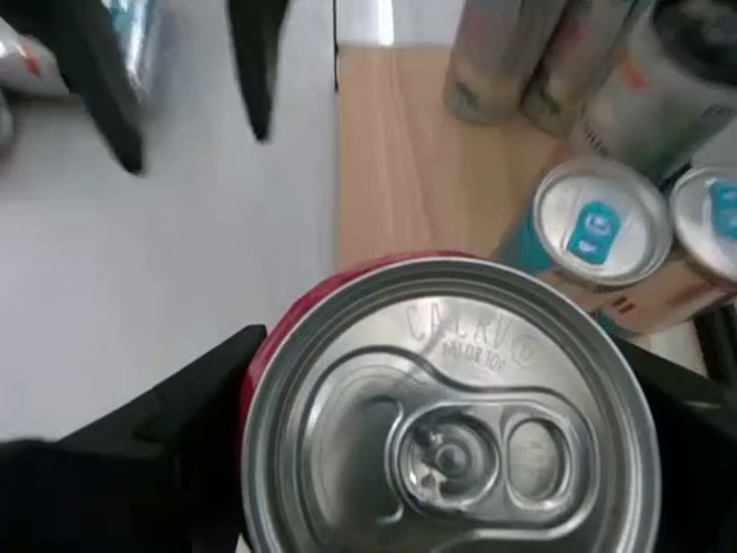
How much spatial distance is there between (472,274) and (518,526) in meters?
0.038

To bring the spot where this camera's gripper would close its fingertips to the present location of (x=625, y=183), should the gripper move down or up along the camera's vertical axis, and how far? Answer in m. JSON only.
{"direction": "up", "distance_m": 0.056}

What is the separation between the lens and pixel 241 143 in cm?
40.4

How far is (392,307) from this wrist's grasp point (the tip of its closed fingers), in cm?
3.4

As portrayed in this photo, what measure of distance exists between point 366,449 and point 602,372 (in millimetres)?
40

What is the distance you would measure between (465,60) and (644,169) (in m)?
0.139

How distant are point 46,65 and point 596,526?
43.7 cm

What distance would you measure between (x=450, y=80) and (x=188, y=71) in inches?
9.10

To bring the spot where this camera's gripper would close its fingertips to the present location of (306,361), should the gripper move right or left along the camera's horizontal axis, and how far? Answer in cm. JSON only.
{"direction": "left", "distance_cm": 2.1}

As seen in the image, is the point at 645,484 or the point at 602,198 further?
the point at 602,198

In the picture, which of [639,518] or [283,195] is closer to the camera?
[639,518]

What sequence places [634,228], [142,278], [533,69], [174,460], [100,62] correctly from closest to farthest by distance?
[174,460], [100,62], [634,228], [533,69], [142,278]

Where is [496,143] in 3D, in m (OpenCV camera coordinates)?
(0.092, -0.095, 0.355)

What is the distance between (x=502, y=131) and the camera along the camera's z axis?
359 mm

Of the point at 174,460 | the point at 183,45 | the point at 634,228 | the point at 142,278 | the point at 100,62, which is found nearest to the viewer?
the point at 174,460

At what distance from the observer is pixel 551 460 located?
0.073m

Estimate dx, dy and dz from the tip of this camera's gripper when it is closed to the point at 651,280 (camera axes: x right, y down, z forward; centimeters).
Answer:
(10.4, -1.7, 9.3)

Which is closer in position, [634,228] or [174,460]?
[174,460]

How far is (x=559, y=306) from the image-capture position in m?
0.083

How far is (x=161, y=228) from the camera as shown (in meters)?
0.374

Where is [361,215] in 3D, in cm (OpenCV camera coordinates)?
(-0.4, -4.0, 33.2)

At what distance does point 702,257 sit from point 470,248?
15.6 centimetres

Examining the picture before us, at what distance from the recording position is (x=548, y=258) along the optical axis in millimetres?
182

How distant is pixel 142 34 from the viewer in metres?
0.386

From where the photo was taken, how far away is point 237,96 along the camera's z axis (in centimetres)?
42.1

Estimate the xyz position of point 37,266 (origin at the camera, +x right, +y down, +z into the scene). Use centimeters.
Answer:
(-23.8, -0.7, 35.8)

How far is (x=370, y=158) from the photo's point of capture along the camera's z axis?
348 mm
